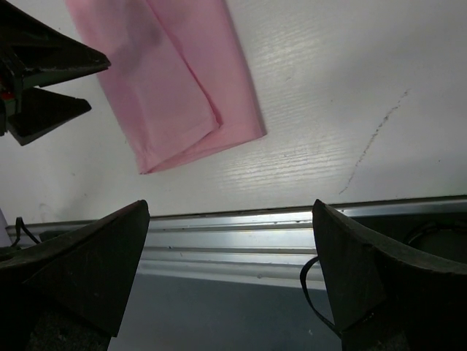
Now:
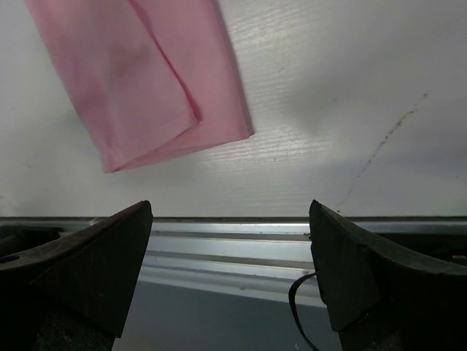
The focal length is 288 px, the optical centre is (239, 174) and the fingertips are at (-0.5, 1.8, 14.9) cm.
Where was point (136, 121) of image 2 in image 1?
[167, 127]
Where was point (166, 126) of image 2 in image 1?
[192, 130]
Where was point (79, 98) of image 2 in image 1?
[119, 108]
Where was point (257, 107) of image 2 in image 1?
[269, 111]
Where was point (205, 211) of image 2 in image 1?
[226, 206]
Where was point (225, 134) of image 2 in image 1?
[243, 135]
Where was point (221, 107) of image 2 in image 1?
[239, 112]
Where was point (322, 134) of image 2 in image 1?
[323, 131]
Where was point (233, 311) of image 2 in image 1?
[251, 300]
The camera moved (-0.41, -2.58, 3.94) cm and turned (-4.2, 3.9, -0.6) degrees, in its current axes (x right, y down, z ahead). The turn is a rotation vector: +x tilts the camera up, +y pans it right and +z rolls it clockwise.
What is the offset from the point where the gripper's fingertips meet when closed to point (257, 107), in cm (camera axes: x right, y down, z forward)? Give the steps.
Same point in image 1: (269, 111)
Lens distortion: small
With the camera's turn undone = (269, 111) rotated by (4.2, -3.9, 0.6) degrees = (250, 89)
Parallax in y = 89 - 107 = -18 px
Pixels from centre = 89 - 174 = -85 px
Depth = (focal length * move down - pixels from centre * move ahead) / parallax = (288 * (-2.58) - (-85) * 3.94) / (-18) = (-743.04 - (-334.9)) / (-18) = -408.14 / (-18) = 22.7 cm
Right of the camera = (x - centre x) * depth / focal length = (257 - 239) * 22.7 / 288 = 1.4 cm
Down from the camera = (y - centre y) * depth / focal length = (107 - 174) * 22.7 / 288 = -5.3 cm
Offset = (right, down, depth) - fingertips = (1.4, -5.3, 22.7) - (-0.5, 1.8, 14.9) = (1.9, -7.1, 7.8) cm
Between the fingers? no
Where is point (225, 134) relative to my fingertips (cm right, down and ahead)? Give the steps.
Same point in image 1: (243, 135)
Lens distortion: small
With the camera's turn undone = (243, 135) rotated by (4.2, -3.9, 0.6) degrees = (224, 113)
Parallax in y = 113 - 134 = -21 px
Pixels from centre = 113 - 174 = -61 px
Depth = (focal length * move down - pixels from centre * move ahead) / parallax = (288 * (-2.58) - (-61) * 3.94) / (-21) = (-743.04 - (-240.34)) / (-21) = -502.7 / (-21) = 23.9 cm
Right of the camera = (x - centre x) * depth / focal length = (225 - 239) * 23.9 / 288 = -1.2 cm
Down from the camera = (y - centre y) * depth / focal length = (134 - 174) * 23.9 / 288 = -3.3 cm
Offset = (right, down, depth) - fingertips = (-1.2, -3.3, 23.9) - (-0.5, 1.8, 14.9) = (-0.7, -5.1, 9.0) cm
Between the fingers? no
